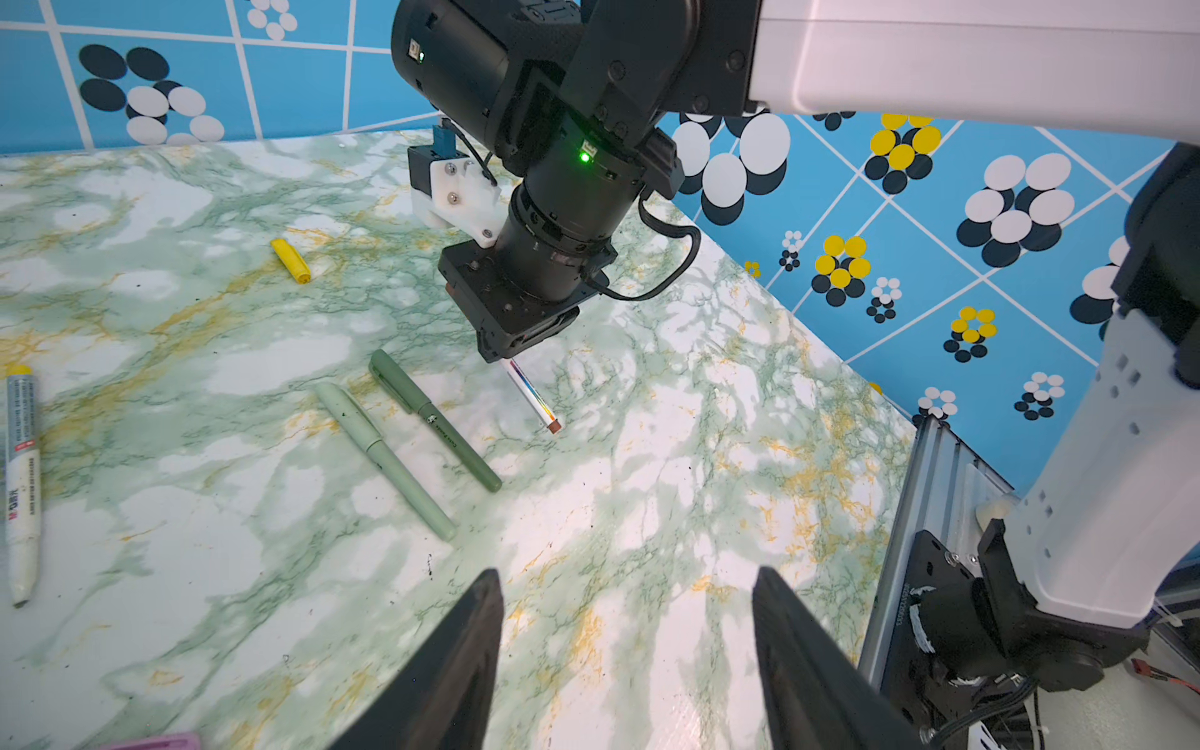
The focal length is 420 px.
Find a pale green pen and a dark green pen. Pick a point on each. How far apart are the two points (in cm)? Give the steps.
Pale green pen: pixel (339, 402), depth ≈ 29.0 cm
Dark green pen: pixel (394, 379), depth ≈ 31.6 cm
Offset across the image ≈ 2.6 cm
Depth offset = 31.6 − 29.0 = 2.6 cm
Total distance = √(offset across the image² + depth offset²) = √(2.6² + 2.6²) = 3.7 cm
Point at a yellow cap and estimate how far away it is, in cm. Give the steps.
Location: (285, 251)
Opposite edges: (276, 239), (308, 281)
Span in pixels = √((308 − 276)² + (281 − 239)²) = 53 px
True span ≈ 4.5 cm
Distance from the camera = focal length × true span ÷ span in pixels = 420 × 4.5 ÷ 53 = 35.7 cm
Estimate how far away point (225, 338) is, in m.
0.297
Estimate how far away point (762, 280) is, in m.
0.700
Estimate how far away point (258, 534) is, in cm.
24.2
